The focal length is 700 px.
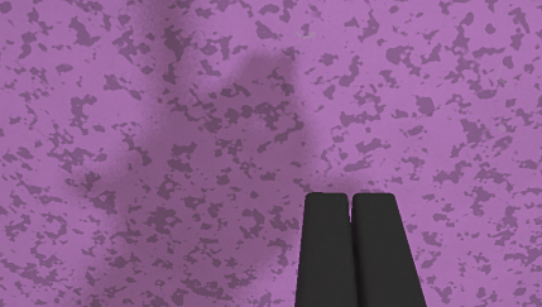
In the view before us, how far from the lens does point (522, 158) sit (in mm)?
253

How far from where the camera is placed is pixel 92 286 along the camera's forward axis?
0.301 m

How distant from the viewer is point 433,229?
0.275 m

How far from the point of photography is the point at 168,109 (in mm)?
246

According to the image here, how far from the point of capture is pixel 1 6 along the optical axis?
0.226 meters

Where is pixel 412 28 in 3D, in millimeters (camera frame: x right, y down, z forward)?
(46, -41, 223)

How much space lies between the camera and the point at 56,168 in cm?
26.4

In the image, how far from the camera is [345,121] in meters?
0.246

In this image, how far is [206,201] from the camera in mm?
271

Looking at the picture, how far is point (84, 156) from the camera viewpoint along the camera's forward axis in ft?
0.854
